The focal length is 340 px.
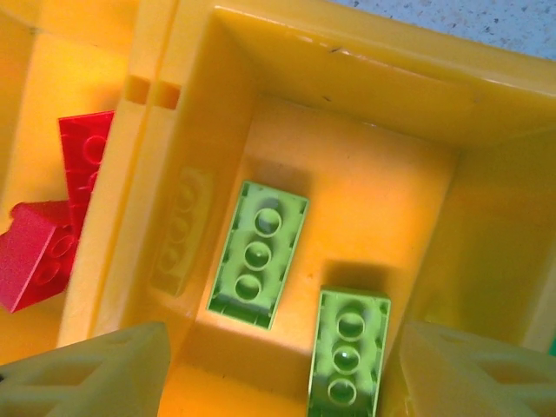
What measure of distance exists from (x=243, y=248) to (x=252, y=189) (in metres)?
0.028

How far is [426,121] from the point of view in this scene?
128 millimetres

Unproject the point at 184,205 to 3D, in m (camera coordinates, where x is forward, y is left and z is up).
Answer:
(0.114, 0.032, 0.002)

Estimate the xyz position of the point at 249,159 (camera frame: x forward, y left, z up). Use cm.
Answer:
(16.6, 1.4, 2.6)

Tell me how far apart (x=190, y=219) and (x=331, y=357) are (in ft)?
0.305

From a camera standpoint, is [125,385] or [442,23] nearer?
[125,385]

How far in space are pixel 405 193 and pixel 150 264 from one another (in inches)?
4.60

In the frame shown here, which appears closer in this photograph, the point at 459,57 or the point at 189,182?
the point at 459,57

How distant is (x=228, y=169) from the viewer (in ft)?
0.494

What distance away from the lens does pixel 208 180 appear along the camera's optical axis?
0.426ft

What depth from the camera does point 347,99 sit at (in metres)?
0.130

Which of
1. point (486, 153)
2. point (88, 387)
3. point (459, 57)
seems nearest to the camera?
point (88, 387)

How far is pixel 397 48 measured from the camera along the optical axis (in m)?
0.085

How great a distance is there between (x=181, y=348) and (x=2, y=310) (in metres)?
0.097

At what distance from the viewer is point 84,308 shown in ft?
0.325

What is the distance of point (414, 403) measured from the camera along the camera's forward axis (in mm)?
86

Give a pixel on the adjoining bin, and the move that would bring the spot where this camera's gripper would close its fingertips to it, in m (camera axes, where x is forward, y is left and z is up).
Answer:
(35, 87), offset (0.083, 0.129, 0.100)

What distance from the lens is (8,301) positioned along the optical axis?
152 mm
